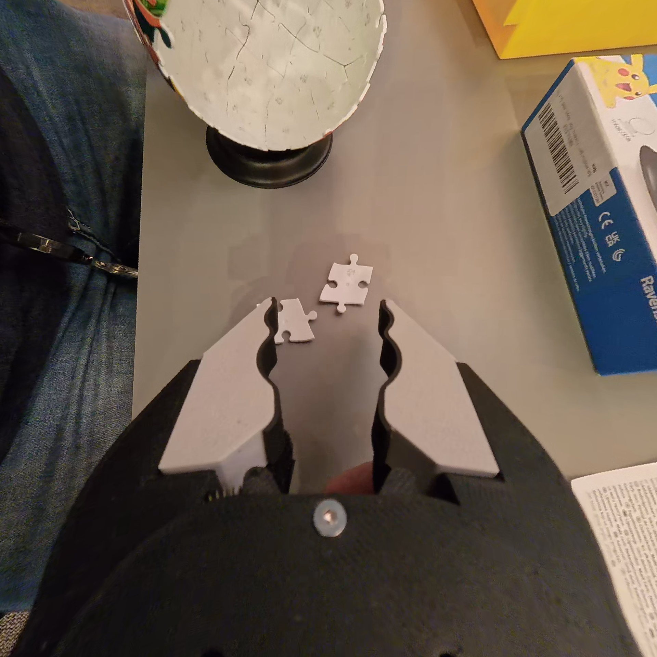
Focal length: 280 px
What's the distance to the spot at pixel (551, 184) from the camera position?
19.1 cm
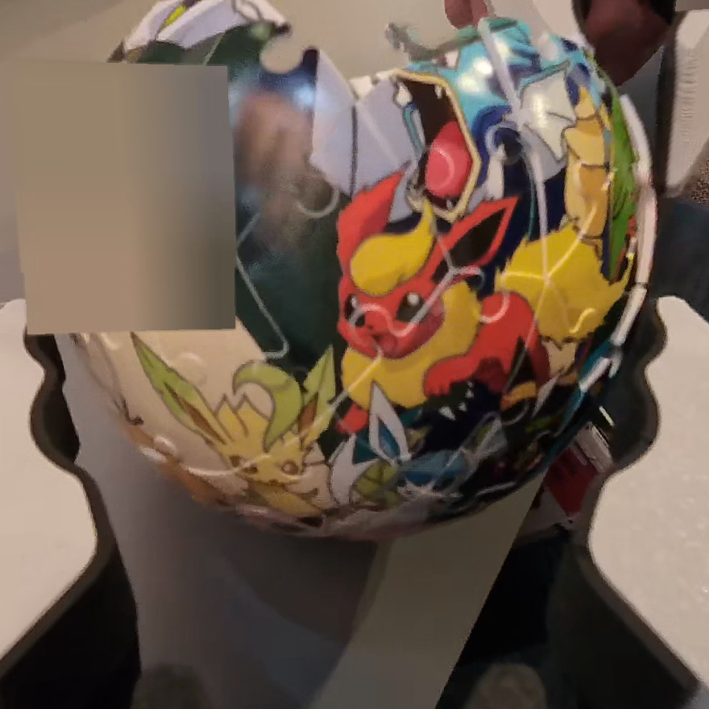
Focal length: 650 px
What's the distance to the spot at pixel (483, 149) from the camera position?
9.2 cm
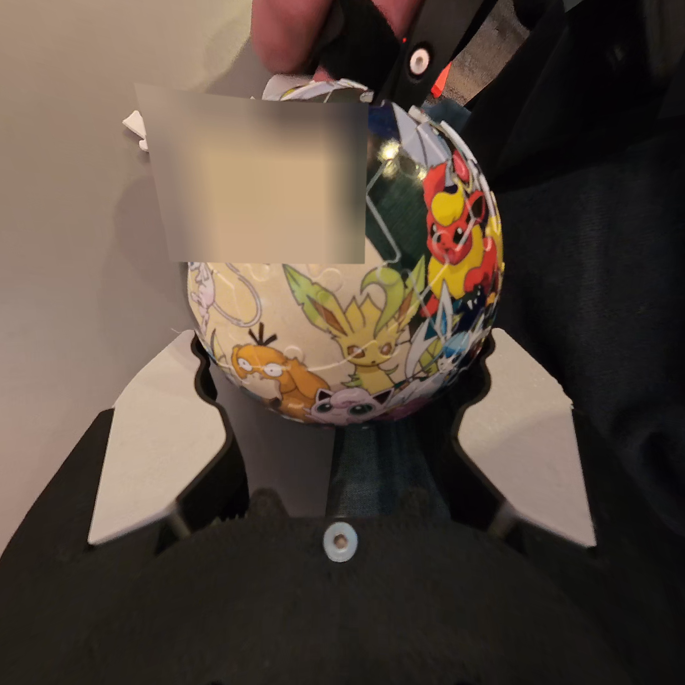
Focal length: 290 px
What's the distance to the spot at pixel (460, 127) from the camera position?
29.5 cm
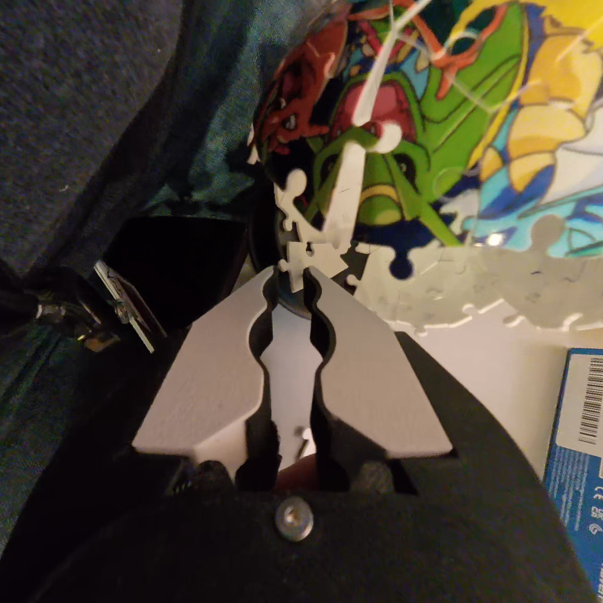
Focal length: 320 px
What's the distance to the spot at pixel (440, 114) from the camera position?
6.4 cm
